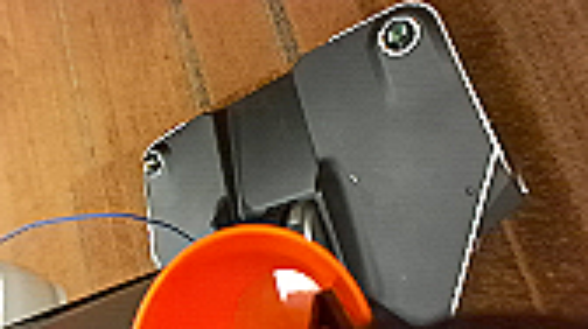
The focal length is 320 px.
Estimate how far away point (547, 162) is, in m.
0.594
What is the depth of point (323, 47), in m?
0.510
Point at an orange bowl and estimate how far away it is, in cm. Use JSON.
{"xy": [243, 281], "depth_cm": 17.1}
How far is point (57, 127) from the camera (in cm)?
134.6
